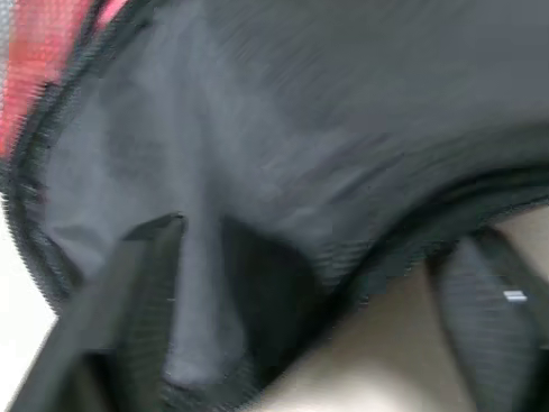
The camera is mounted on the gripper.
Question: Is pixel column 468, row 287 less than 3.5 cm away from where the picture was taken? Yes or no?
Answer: no

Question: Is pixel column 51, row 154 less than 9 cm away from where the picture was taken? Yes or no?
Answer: no

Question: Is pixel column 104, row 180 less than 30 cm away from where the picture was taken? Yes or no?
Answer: yes

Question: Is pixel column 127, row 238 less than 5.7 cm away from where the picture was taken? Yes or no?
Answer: no

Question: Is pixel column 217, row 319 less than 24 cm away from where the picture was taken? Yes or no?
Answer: yes

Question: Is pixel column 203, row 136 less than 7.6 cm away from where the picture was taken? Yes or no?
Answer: no

